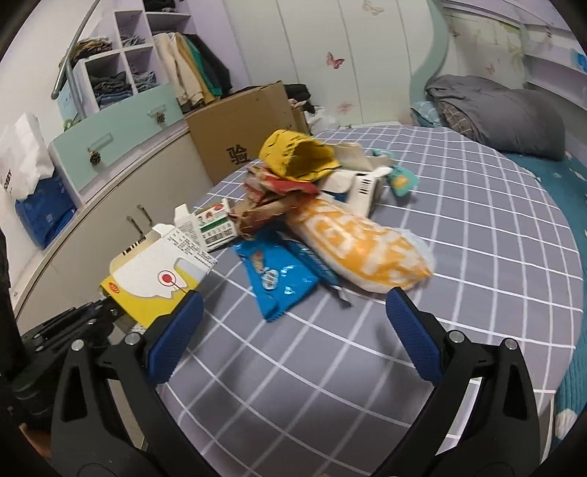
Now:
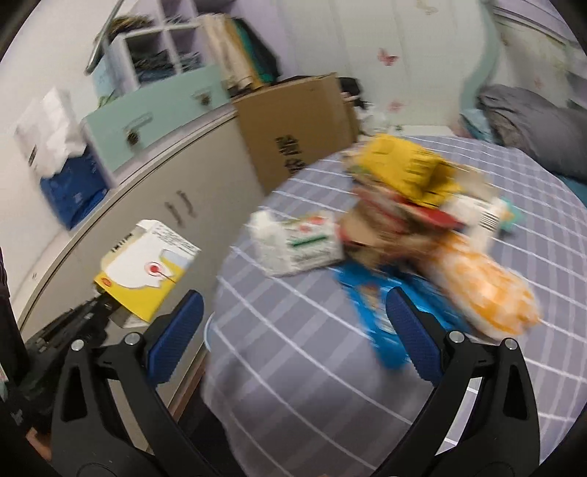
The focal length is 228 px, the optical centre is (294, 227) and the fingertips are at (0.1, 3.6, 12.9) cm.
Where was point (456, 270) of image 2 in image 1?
[317, 228]
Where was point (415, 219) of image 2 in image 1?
[270, 190]
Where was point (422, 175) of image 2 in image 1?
[288, 157]
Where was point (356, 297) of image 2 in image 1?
[249, 265]
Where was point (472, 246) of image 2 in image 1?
[336, 207]
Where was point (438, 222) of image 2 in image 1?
[283, 188]
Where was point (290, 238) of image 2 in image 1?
[200, 224]
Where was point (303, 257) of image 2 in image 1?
[210, 237]
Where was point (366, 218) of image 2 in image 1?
[247, 198]
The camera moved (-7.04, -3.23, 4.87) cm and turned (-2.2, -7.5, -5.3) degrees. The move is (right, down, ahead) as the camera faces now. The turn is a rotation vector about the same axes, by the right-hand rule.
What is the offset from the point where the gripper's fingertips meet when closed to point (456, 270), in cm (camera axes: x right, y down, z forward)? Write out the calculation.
Same point in image 1: (317, 228)
Lens distortion: too large to triangulate
Depth by eye ≈ 12.5 cm
Right of the camera ≈ 11.2 cm
Down from the camera ≈ 3.0 cm
From the fingertips = (right, down, depth) - fingertips = (11.2, 3.0, 12.5) - (0.1, 3.6, 12.9) = (11.1, -0.6, -0.4) cm
Between the fingers? no
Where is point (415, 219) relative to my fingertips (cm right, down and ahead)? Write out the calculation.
Same point in image 1: (270, 190)
Lens distortion: too large to triangulate
Depth by eye ≈ 13.5 cm
Right of the camera ≈ 8.0 cm
Down from the camera ≈ -0.5 cm
From the fingertips = (right, down, depth) - fingertips = (8.0, -0.5, 13.5) - (0.1, 3.6, 12.9) = (7.9, -4.1, 0.6) cm
Between the fingers? no
